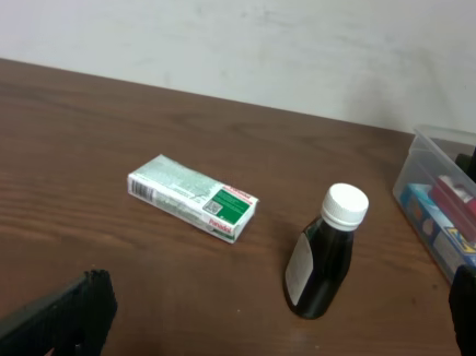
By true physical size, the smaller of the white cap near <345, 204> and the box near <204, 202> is the white cap.
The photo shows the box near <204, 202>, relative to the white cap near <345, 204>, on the left.
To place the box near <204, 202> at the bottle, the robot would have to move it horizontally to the right in the image.
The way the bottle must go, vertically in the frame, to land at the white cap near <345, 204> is up.
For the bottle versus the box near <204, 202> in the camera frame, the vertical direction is down.
